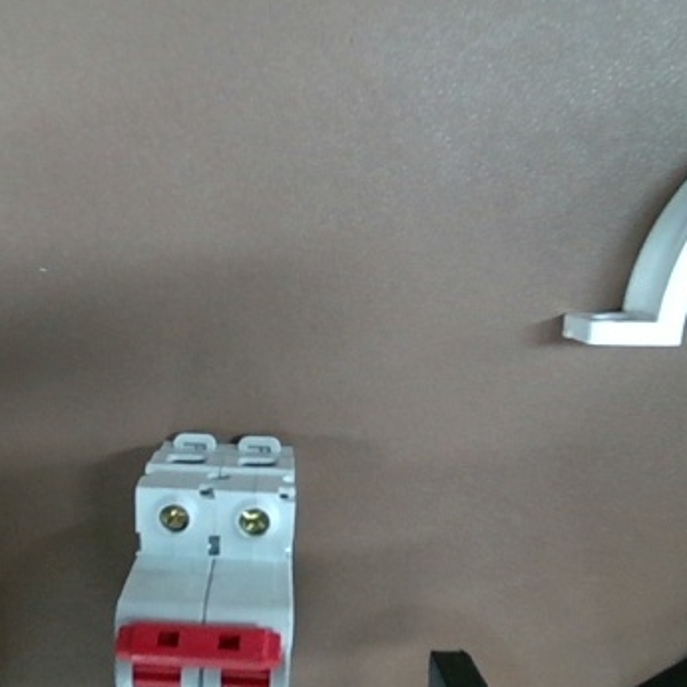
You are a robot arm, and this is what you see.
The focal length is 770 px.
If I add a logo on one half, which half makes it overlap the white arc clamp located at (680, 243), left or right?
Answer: right
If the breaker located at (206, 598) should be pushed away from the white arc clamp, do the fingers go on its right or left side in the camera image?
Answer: right
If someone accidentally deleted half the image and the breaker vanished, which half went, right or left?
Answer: left
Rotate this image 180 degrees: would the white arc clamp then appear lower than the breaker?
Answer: yes
